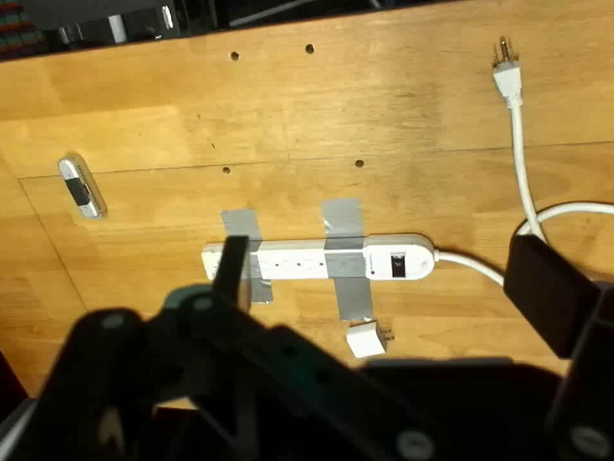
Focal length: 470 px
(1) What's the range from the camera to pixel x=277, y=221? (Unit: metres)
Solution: 0.592 metres
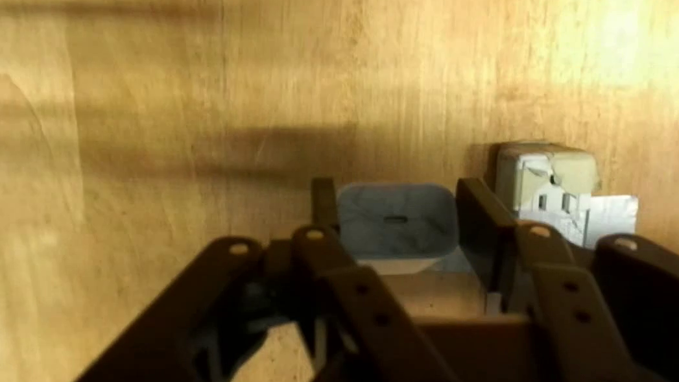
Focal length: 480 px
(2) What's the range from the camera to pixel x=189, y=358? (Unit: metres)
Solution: 0.084 metres
